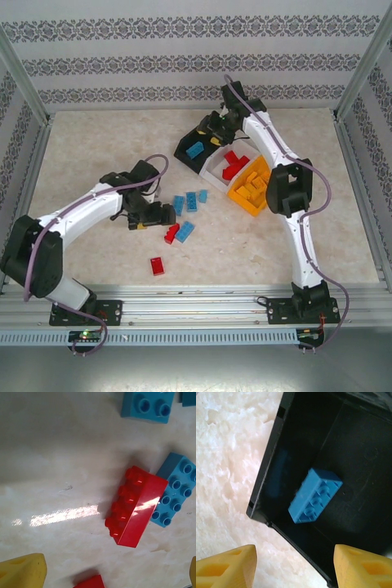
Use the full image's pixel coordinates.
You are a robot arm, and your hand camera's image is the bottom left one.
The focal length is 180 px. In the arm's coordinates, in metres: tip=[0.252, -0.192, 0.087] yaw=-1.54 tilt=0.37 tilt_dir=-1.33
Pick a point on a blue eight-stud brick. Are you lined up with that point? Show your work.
Blue eight-stud brick: pixel (176, 490)
Going straight down, the gripper lands at: (89, 508)
Gap right in the picture ≈ 0.076 m
Gap up in the picture ≈ 0.016 m
Picture right, in the arm's axes = (cos(yaw), sin(yaw)) = (cos(-1.54), sin(-1.54)) = (0.031, -1.000)
Picture up, in the arm's axes = (-sin(yaw), cos(yaw)) = (1.000, 0.031)
Move = gap right × picture right + gap up × picture up = 0.076 × (0.031, -1.000) + 0.016 × (1.000, 0.031) = (0.018, -0.076) m
New position = tip + move = (0.252, -0.192) + (0.018, -0.076) = (0.270, -0.268) m
Length of the move = √(0.018² + (-0.076)²) = 0.078 m
Lined up (within 0.02 m)? 0.078 ≥ 0.02, so no
